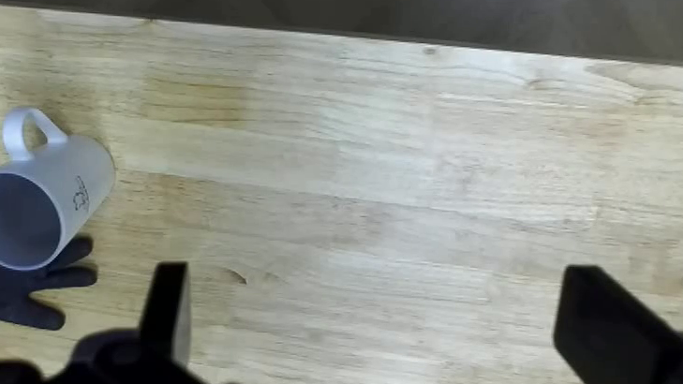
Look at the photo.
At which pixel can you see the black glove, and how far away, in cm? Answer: x=9, y=292, 66 cm
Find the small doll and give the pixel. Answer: small doll not found
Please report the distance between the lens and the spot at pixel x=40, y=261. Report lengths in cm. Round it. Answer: 52 cm
